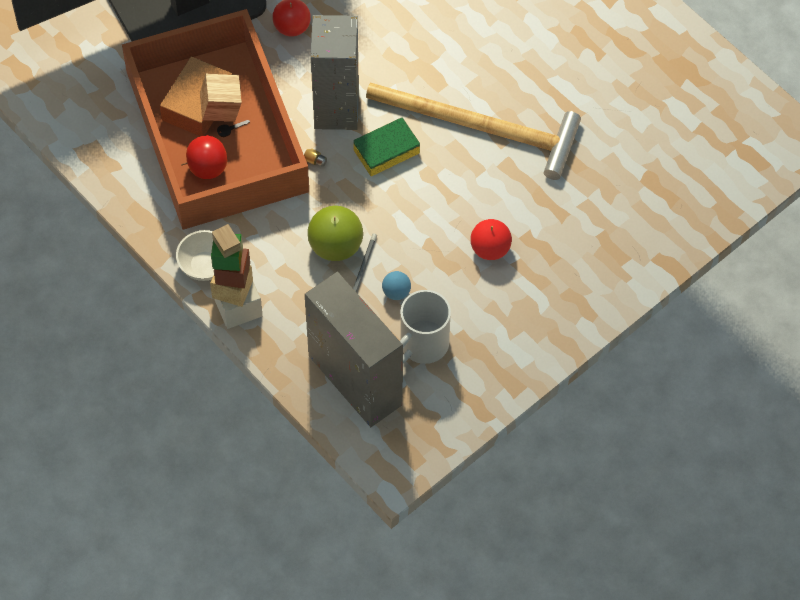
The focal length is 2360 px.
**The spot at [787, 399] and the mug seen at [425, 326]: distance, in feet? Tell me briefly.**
4.0ft or so.

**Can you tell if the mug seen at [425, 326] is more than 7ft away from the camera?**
yes

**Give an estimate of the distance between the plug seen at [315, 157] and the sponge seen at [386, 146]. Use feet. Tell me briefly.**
Looks like 0.4ft.

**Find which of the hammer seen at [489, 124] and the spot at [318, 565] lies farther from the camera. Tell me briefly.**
The spot at [318, 565] is the more distant one.

